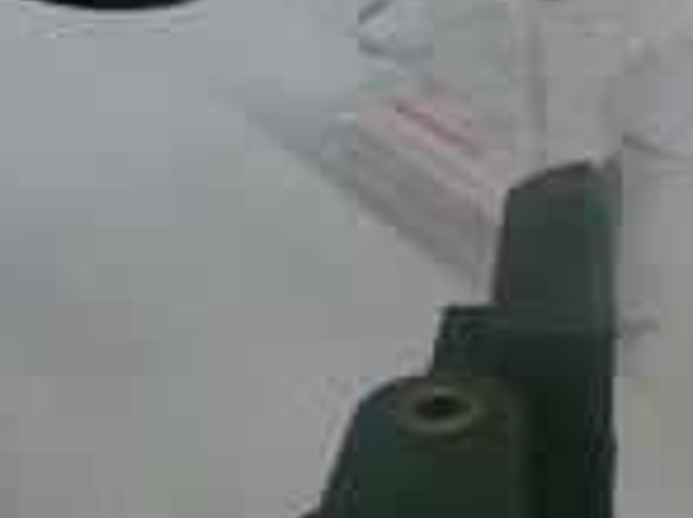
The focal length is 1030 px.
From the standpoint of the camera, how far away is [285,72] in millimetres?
315

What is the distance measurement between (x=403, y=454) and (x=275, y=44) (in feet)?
0.891

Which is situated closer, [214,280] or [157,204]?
[214,280]

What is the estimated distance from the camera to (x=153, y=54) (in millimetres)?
331

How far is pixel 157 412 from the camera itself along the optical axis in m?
0.235

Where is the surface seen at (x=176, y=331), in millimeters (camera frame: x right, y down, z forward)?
(-37, 17, 250)

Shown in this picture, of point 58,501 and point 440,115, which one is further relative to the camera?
point 440,115

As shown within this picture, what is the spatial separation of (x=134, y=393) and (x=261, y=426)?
0.100 feet

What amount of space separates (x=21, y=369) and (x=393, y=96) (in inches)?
4.19

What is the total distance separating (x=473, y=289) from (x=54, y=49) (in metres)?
0.164

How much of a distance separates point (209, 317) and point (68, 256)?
1.71 inches

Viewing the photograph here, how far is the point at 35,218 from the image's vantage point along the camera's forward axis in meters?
0.285

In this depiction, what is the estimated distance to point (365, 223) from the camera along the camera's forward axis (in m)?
0.265

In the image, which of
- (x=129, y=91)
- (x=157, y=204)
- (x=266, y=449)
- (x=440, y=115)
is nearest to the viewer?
(x=266, y=449)

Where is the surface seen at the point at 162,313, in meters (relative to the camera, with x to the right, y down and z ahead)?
(-0.040, 0.013, 0.255)

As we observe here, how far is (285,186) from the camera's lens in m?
0.280

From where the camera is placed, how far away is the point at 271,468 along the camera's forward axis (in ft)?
0.720

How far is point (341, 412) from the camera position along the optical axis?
22.6 centimetres

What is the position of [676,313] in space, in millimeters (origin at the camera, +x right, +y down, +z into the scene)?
(29, 5, 88)

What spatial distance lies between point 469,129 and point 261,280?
2.42 inches

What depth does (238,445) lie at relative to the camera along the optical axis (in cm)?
22.5

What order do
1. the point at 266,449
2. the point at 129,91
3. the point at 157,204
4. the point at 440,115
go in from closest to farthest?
the point at 266,449
the point at 440,115
the point at 157,204
the point at 129,91
